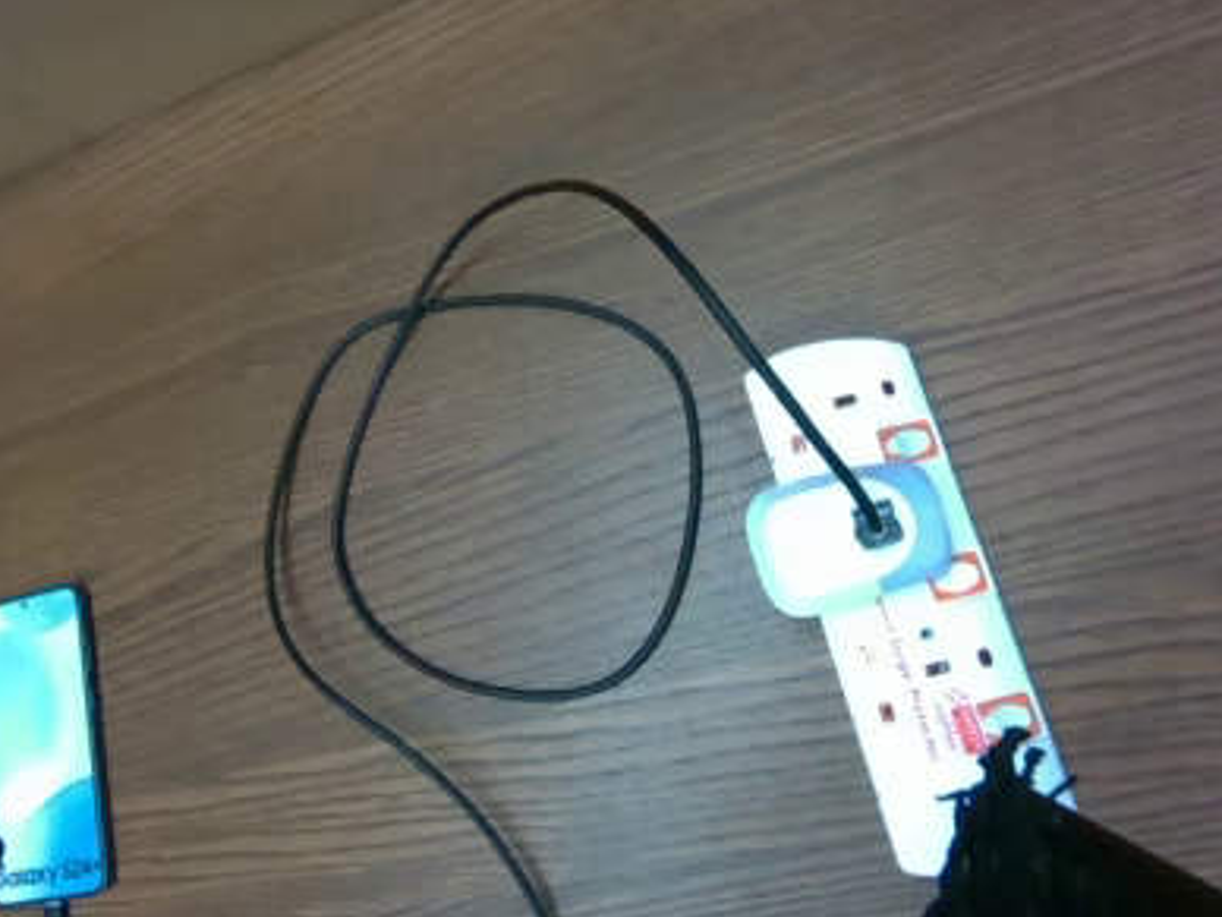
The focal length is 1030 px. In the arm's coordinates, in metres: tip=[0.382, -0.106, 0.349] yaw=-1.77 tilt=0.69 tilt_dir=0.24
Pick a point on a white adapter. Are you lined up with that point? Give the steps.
White adapter: at (902, 600)
Going straight down, the gripper lands at: (744, 685)
Error right in the picture ≈ 0.062 m
Error up in the picture ≈ 0.034 m
Picture right, in the arm's axes = (cos(yaw), sin(yaw)) = (cos(-1.77), sin(-1.77)) = (-0.198, -0.980)
Picture up, in the arm's axes = (-sin(yaw), cos(yaw)) = (0.980, -0.198)
Move = error right × picture right + error up × picture up = 0.062 × (-0.198, -0.980) + 0.034 × (0.980, -0.198) = (0.021, -0.067) m
Goal = tip + move = (0.382, -0.106) + (0.021, -0.067) = (0.403, -0.173) m
Length of the move = √(0.021² + (-0.067)²) = 0.070 m
Lined up (within 0.02 m)? 0.070 ≥ 0.02, so no
